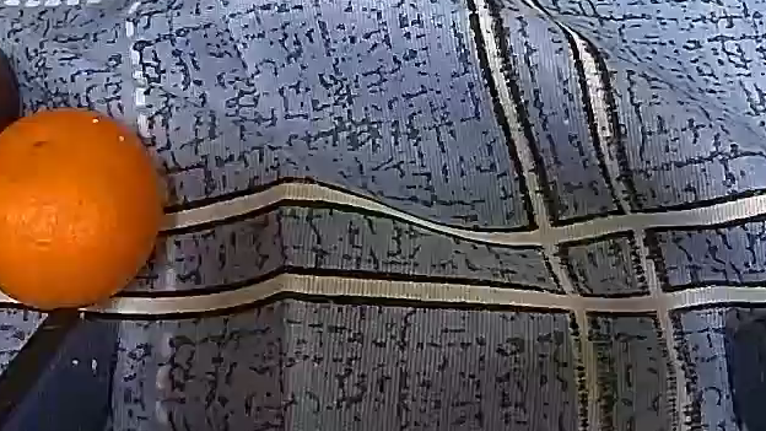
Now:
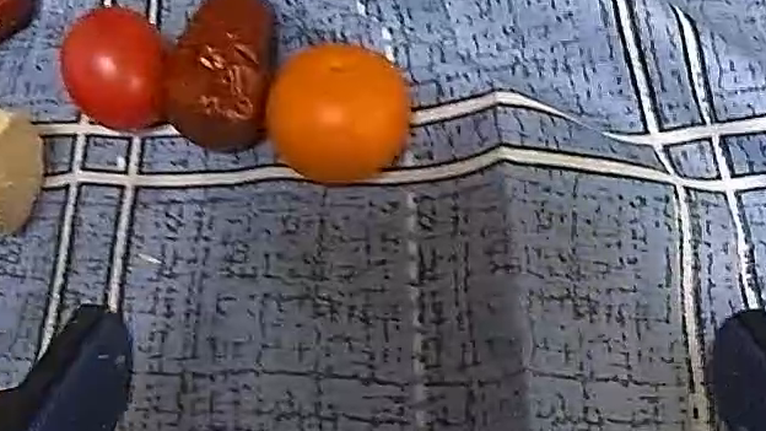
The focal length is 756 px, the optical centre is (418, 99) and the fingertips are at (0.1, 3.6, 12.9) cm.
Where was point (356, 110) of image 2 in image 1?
[66, 214]
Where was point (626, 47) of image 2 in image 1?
[498, 99]
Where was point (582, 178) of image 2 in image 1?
[416, 316]
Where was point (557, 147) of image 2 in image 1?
[376, 269]
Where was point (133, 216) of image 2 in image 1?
out of view
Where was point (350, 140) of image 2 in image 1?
[52, 266]
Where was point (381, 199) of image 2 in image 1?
[130, 339]
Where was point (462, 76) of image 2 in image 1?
[238, 159]
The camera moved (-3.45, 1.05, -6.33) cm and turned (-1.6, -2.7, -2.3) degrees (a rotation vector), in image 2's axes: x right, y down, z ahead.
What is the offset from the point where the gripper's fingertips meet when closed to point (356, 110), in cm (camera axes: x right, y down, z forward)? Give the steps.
Match in image 1: (66, 214)
Lens distortion: too large to triangulate
Depth by eye ≈ 16.7 cm
Right of the camera = (x - centre x) · depth / focal length = (356 - 418) · 16.7 / 756 = -1.4 cm
Down from the camera = (y - centre y) · depth / focal length = (110 - 99) · 16.7 / 756 = 0.2 cm
Offset = (right, down, depth) - fingertips = (-1.4, 0.2, 16.7) - (0.1, 3.6, 12.9) = (-1.5, -3.4, 3.8) cm
Between the fingers? no
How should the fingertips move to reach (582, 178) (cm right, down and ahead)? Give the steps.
Match in image 1: (416, 316)
Lens distortion: small
With the camera's turn undone = (416, 316) rotated by (1.6, 2.7, 2.3) degrees = (443, 294)
Parallax in x = 443 - 582 = -139 px
Pixels from centre = 443 - 418 = 25 px
Depth = (focal length · move right - pixels from centre · move ahead) / parallax = (756 · (-3.45) - 25 · (-6.33)) / (-139) = (-2608.2 - (-158.25)) / (-139) = -2449.95 / (-139) = 17.6 cm
Right of the camera = (x - centre x) · depth / focal length = (582 - 418) · 17.6 / 756 = 3.8 cm
Down from the camera = (y - centre y) · depth / focal length = (178 - 99) · 17.6 / 756 = 1.8 cm
Offset = (right, down, depth) - fingertips = (3.8, 1.8, 17.6) - (0.1, 3.6, 12.9) = (3.7, -1.8, 4.7) cm
Between the fingers? no
